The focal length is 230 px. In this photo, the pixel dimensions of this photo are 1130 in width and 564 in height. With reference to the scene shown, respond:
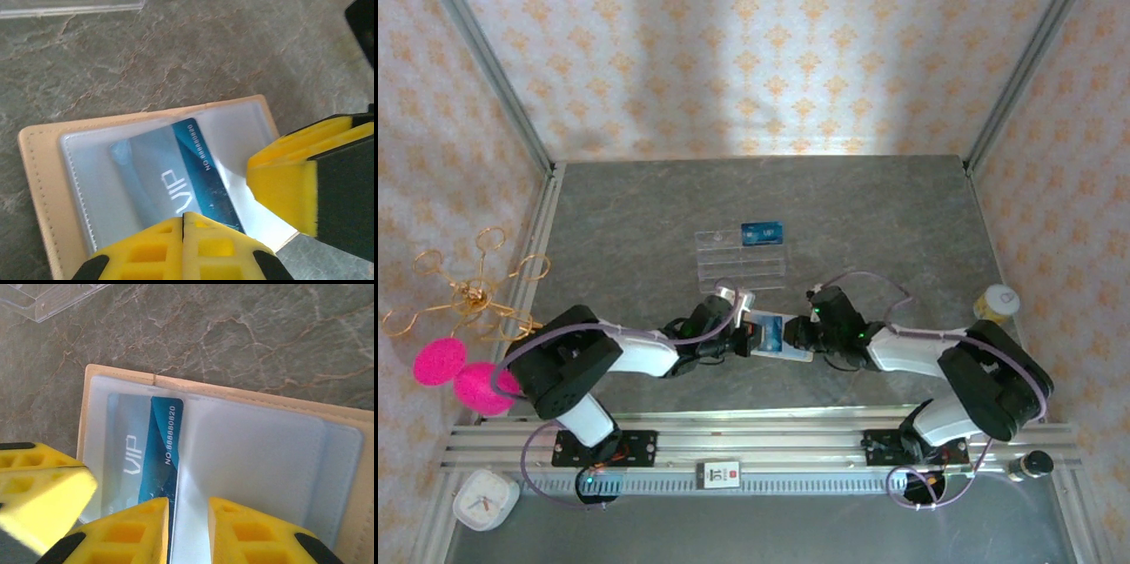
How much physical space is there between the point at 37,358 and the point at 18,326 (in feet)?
0.210

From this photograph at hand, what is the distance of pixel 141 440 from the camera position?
0.122m

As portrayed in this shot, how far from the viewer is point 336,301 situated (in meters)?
0.076

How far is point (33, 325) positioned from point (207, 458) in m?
0.227

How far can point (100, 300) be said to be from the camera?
156mm

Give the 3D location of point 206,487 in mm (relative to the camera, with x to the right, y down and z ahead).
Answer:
(8, 28, 102)

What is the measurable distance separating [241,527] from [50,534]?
0.279 feet

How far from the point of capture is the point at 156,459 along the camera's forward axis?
11.4cm

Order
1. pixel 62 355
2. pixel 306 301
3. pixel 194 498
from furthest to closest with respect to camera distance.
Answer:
pixel 62 355 > pixel 194 498 > pixel 306 301

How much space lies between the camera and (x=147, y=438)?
118mm

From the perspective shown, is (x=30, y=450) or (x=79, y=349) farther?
(x=79, y=349)

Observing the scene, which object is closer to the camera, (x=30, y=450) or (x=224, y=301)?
(x=224, y=301)

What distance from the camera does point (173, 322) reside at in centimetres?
11.8

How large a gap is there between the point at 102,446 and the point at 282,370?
0.379ft

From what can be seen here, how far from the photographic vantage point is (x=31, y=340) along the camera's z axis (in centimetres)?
22.4

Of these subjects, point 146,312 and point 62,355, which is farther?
point 62,355

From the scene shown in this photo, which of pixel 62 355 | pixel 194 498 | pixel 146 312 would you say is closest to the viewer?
pixel 194 498

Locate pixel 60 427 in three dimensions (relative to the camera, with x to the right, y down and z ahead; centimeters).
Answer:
(-10.4, 0.2, 19.0)

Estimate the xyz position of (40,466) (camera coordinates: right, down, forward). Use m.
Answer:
(-0.072, 0.021, 0.114)

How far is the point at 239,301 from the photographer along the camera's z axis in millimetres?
96

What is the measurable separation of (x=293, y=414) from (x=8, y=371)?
1.018ft

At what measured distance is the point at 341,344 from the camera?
2.95 inches

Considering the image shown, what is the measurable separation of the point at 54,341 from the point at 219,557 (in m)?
0.209
